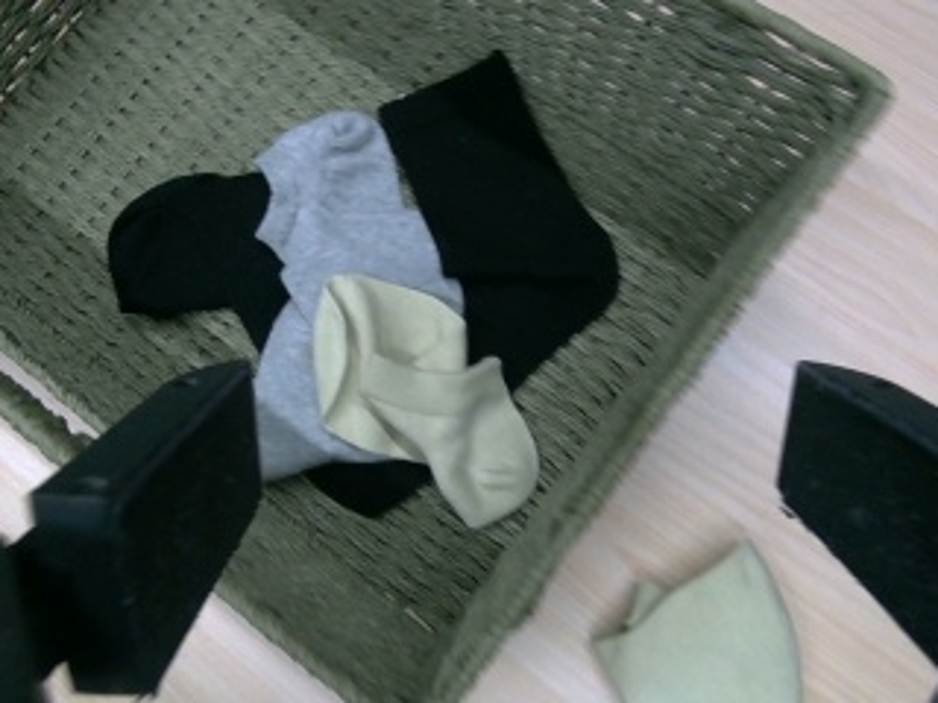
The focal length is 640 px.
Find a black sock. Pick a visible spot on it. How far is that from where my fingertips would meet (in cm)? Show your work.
Where the fingertips would meet: at (515, 388), depth: about 11.2 cm
Black sock: at (523, 244), depth: about 31.3 cm
Forward = object depth - fingertip depth = 31.3 - 11.2 = 20.1 cm
Right of the fingertips: about 2.0 cm
Down from the fingertips: about -5.9 cm
Total distance = sqrt(forward^2 + right^2 + down^2) = sqrt(20.1^2 + 2.0^2 + (-5.9)^2) = 21.0 cm
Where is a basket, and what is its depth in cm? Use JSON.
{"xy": [704, 109], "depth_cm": 26.5}
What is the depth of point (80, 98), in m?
0.358
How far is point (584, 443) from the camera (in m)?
0.302
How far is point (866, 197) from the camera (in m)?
0.318
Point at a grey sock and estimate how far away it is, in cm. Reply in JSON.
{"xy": [338, 227], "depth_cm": 31.1}
